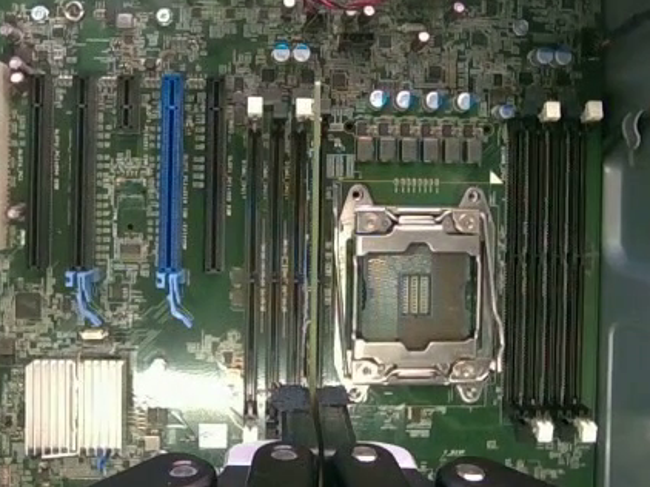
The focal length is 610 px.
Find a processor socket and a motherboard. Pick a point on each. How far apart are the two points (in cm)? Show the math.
Processor socket: pixel (416, 292), depth ~ 28.8 cm
Motherboard: pixel (214, 199), depth ~ 28.5 cm
Gap in the image plane ~ 10.5 cm
Depth gap = 28.8 - 28.5 = 0.3 cm
Straight-line distance = sqrt(gap in the image plane**2 + depth gap**2) = sqrt(10.5**2 + 0.3**2) = 10.5 cm
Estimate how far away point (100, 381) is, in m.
0.279
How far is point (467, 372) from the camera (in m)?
0.286
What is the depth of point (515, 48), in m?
0.293
